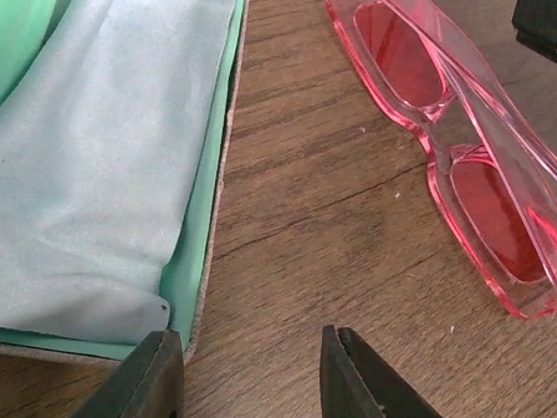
Question: distance from camera to pixel (123, 101)?
(A) 3 inches
(B) 12 inches
(C) 6 inches
Answer: (C) 6 inches

Question: does pixel (115, 93) sit closer to the lens than pixel (347, 340) does
(A) No
(B) Yes
Answer: (A) No

Question: Measure pixel (391, 50) to pixel (123, 101), straight line.
(A) 4 inches
(B) 2 inches
(C) 3 inches
Answer: (A) 4 inches

Question: Pixel (285, 209) and pixel (379, 47): which one is nearer to the camera?
(A) pixel (285, 209)
(B) pixel (379, 47)
Answer: (A) pixel (285, 209)

